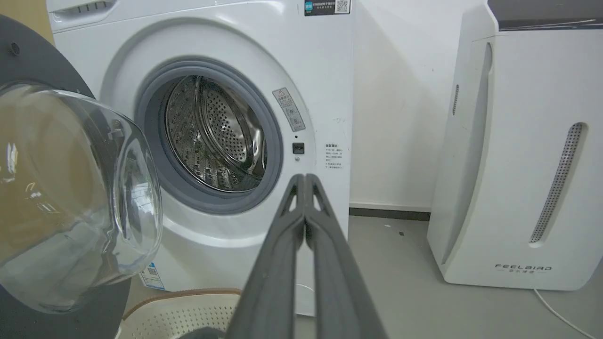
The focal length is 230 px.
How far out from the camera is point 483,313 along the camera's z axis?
1.951 ft

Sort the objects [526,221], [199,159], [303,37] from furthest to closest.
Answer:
1. [199,159]
2. [526,221]
3. [303,37]

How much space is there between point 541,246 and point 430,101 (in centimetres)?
52.9

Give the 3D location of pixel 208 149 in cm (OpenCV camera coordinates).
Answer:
(-35.0, -7.1, 87.4)

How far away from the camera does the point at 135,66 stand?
1.471ft

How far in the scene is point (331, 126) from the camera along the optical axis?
39.4 cm

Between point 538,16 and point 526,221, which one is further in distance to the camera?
point 526,221

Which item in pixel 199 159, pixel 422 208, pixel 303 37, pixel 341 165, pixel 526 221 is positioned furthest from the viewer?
pixel 422 208

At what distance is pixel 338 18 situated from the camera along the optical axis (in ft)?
1.094

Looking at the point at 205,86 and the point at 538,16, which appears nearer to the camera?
the point at 538,16

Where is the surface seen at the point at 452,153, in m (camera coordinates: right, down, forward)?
(0.424, -0.039, 0.636)

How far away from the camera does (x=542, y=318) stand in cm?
56.1

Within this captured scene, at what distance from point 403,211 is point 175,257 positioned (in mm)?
857

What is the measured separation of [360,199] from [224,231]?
63.7 cm

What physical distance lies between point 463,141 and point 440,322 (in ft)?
1.558

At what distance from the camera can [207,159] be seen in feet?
2.800

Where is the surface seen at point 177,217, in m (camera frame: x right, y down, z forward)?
(-0.307, 0.126, 0.573)

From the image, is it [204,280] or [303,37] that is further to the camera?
[204,280]

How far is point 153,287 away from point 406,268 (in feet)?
2.631

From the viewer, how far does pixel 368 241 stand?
893 millimetres

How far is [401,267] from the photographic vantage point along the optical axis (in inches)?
30.16

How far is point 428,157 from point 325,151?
0.645 metres

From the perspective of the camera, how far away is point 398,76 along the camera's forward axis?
808mm
